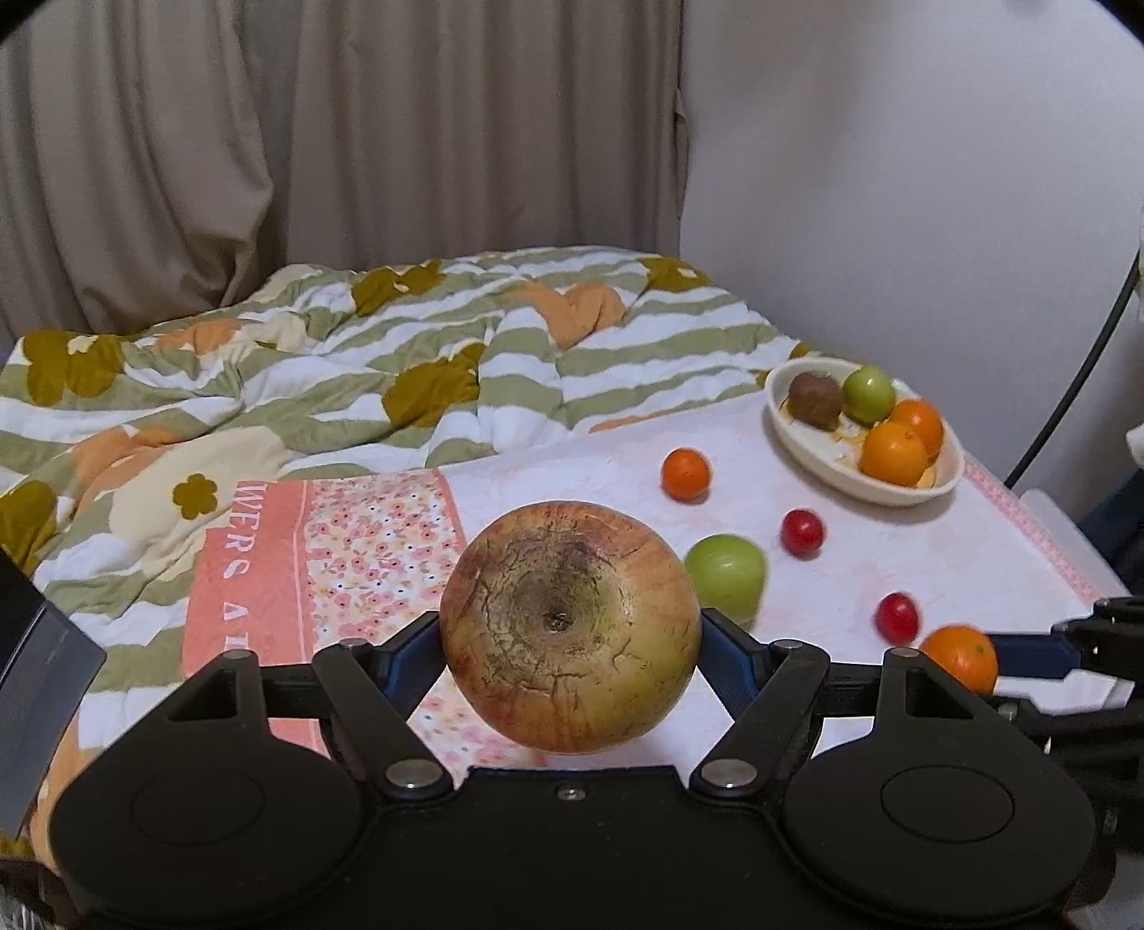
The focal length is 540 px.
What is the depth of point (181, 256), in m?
0.913
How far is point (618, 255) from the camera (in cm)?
123.3
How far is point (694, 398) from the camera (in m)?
0.733
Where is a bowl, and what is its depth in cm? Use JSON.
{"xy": [836, 473], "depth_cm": 37.1}
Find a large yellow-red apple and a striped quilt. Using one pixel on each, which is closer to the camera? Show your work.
Large yellow-red apple: pixel (570, 614), depth ~ 12.2 cm
Striped quilt: pixel (129, 443), depth ~ 61.6 cm
Depths: 12.2 < 61.6
Closer: large yellow-red apple
